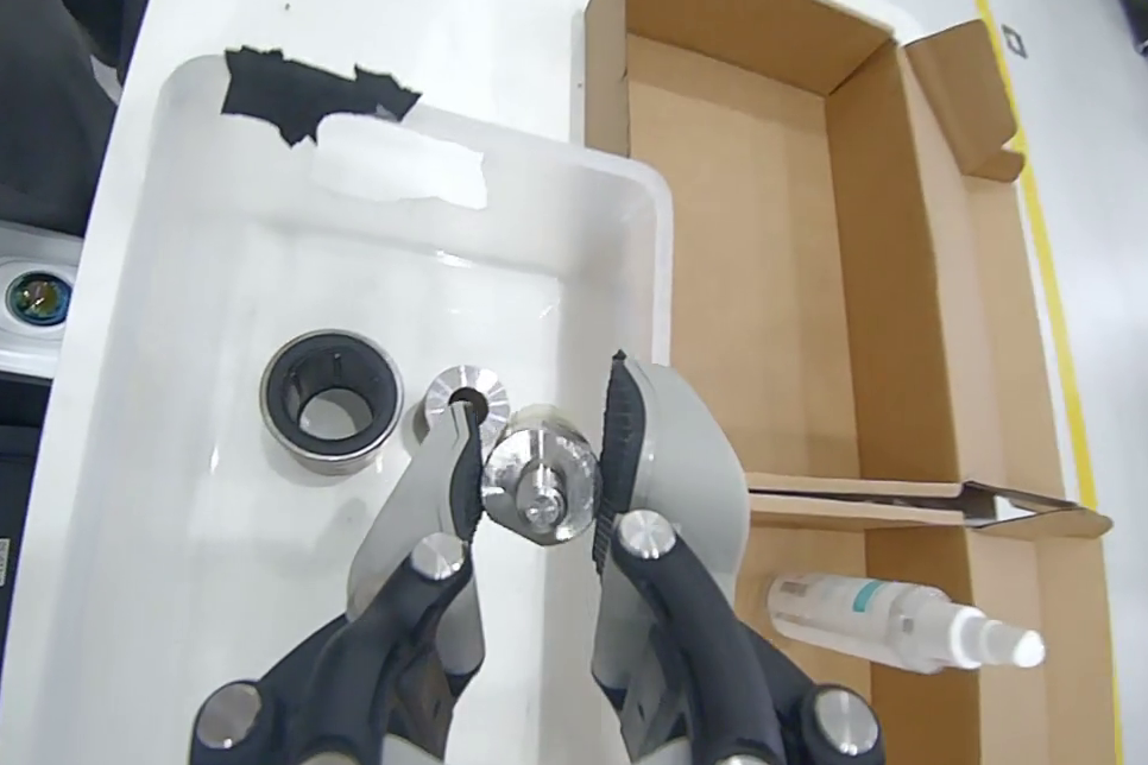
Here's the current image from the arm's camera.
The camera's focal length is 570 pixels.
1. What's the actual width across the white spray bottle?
40 mm
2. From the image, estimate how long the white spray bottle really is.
136 mm
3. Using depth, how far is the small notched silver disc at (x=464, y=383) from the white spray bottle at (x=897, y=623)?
227 mm
